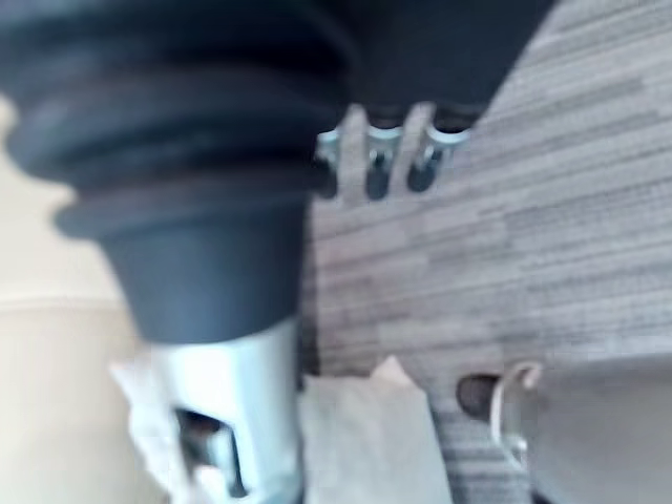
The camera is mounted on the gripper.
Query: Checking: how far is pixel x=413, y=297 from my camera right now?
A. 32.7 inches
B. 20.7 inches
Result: B
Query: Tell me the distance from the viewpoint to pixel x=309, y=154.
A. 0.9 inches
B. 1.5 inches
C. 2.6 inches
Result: C
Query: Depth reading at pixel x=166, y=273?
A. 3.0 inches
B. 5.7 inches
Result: A
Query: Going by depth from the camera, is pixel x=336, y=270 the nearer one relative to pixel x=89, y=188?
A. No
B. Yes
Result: A
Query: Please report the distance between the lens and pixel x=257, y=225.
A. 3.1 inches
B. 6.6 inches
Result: A
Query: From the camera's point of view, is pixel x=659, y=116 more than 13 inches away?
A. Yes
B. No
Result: A
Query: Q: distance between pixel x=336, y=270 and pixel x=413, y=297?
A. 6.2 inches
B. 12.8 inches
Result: A
